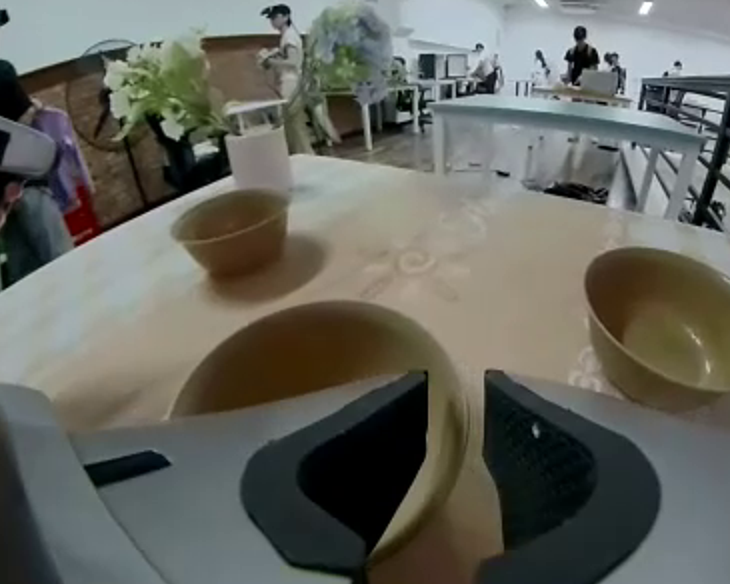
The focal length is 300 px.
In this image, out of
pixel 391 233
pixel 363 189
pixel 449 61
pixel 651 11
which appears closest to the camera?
pixel 391 233

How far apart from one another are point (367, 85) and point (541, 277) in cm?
27.8

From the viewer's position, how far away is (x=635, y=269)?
143mm

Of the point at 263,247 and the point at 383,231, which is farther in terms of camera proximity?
the point at 383,231

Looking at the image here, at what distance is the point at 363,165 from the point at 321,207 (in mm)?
170

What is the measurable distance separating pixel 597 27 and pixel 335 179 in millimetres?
5436

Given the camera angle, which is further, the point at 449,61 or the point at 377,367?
the point at 449,61

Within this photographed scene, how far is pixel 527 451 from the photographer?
78mm

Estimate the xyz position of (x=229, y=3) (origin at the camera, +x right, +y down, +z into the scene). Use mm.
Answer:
(-1456, -2476, 2025)

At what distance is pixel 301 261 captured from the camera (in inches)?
11.14

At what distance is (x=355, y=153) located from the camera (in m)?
3.38

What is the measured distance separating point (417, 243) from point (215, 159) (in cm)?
223.5

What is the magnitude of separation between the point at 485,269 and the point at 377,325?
13.0 cm

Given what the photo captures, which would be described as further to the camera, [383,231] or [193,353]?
[383,231]

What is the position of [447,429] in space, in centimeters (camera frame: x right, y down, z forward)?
(3.0, 5.5, 11.5)

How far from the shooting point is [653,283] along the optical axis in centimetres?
14.0

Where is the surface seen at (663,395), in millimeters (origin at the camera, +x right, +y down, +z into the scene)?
(126, 55, 93)

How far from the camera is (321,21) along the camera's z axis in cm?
26.1

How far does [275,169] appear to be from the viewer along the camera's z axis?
0.40 m

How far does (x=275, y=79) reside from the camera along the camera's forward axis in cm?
218.0

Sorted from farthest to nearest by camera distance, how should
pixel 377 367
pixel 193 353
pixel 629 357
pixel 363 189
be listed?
pixel 363 189 > pixel 193 353 > pixel 377 367 > pixel 629 357

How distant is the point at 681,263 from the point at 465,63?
5863 mm

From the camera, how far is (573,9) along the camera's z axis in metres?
2.58
